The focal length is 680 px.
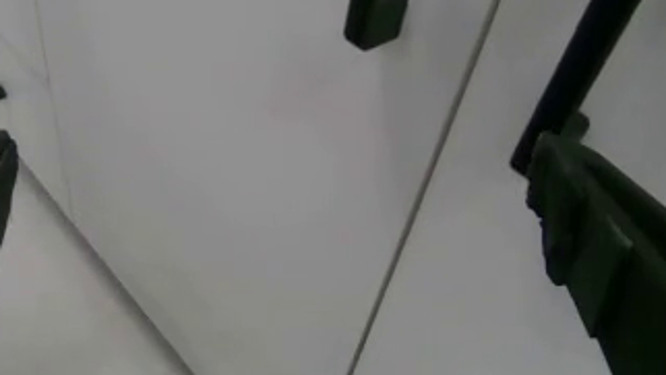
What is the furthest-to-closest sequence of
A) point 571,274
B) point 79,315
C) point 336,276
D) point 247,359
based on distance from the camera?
point 79,315
point 247,359
point 336,276
point 571,274

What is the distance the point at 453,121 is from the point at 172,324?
1.486 ft

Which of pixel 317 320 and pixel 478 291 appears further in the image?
pixel 317 320

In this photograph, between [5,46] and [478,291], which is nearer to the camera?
[478,291]

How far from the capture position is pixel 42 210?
0.869m

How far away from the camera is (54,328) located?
77.1 cm

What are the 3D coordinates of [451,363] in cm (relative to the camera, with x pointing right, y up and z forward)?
(5.5, -8.4, 33.6)

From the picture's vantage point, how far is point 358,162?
318 millimetres

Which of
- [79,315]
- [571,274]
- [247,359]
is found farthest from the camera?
[79,315]

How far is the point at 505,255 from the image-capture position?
0.278 meters

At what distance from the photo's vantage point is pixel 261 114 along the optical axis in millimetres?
361

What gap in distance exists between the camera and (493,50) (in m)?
0.239

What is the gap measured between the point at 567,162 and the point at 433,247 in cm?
19.6

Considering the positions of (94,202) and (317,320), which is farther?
(94,202)

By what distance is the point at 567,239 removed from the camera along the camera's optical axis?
0.112 meters

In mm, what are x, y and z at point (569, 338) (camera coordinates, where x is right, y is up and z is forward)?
(88, -57, 274)

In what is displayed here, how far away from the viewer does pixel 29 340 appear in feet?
2.491

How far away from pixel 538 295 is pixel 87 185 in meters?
0.494

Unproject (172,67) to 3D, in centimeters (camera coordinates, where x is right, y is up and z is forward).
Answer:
(-10.0, 7.4, 40.9)

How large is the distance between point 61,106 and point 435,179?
442mm

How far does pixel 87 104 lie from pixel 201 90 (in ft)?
0.651

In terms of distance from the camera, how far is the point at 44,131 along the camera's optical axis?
68.4 cm

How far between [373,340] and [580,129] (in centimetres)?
19.6
